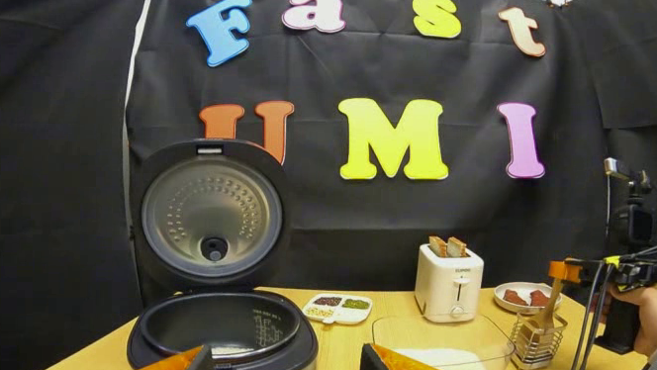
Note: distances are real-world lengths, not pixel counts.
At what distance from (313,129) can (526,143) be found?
697 millimetres

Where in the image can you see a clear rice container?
[445, 344]

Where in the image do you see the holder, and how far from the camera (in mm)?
[537, 339], 363 mm

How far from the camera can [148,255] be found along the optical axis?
383mm

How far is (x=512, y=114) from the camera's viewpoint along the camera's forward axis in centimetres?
89.0

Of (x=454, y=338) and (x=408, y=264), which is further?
(x=408, y=264)

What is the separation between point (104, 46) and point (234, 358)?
3.765 feet

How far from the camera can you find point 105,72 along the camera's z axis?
2.684 ft

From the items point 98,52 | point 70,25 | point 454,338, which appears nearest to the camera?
point 454,338

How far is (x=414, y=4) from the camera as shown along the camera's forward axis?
93.7cm

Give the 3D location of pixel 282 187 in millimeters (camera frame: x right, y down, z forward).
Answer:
(-60, 3, 413)

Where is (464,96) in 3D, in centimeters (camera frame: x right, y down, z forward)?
(44.4, -33.3, 92.7)

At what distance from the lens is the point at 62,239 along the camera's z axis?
0.683m

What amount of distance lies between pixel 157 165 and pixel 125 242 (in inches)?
31.04

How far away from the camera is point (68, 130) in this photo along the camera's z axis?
0.711 metres

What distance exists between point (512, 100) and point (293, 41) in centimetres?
76.1

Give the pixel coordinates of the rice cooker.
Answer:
[223,348]

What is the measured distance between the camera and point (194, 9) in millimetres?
968

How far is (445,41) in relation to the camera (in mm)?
931
